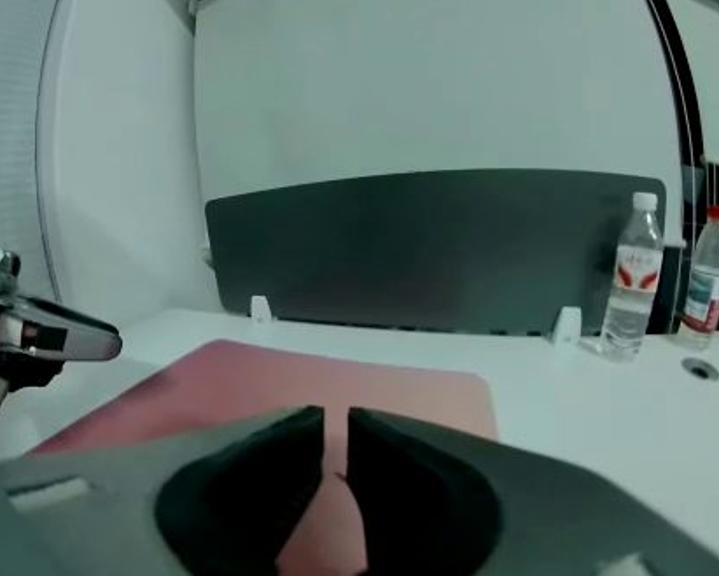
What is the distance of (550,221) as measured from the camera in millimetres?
327

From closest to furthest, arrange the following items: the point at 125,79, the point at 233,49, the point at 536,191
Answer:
the point at 536,191 < the point at 125,79 < the point at 233,49

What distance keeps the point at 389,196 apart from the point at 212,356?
37.1cm

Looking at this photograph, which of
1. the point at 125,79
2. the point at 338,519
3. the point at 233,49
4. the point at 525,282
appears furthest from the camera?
the point at 233,49

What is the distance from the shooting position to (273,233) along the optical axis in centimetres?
44.1

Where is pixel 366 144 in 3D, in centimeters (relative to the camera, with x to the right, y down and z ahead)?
(2.0, -31.2, 53.2)

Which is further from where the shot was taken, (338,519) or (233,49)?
(233,49)

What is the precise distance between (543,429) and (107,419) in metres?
0.49

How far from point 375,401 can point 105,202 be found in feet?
2.28

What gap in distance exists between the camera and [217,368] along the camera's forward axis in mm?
349

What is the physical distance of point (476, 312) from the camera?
1.307 ft

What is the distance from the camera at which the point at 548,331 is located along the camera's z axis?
1.252ft

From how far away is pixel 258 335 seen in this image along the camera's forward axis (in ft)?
1.51

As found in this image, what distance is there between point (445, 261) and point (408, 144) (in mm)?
293

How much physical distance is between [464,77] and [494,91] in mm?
68

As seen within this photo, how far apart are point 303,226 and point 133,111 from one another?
0.59m

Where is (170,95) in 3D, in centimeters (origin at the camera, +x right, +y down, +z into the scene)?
(-53.9, -56.1, 54.4)

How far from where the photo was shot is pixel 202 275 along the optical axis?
757 mm

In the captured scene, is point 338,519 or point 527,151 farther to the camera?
point 527,151

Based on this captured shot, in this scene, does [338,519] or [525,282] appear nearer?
[338,519]

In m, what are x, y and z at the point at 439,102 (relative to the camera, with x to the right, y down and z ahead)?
(0.175, -0.382, 0.473)

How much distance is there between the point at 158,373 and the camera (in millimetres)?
325

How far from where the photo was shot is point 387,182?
0.37 metres
